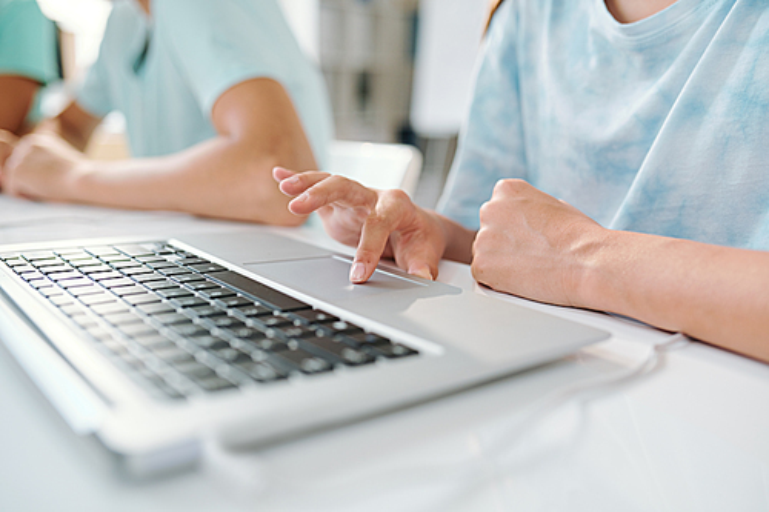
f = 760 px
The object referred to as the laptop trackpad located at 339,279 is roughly 3.7 in long.
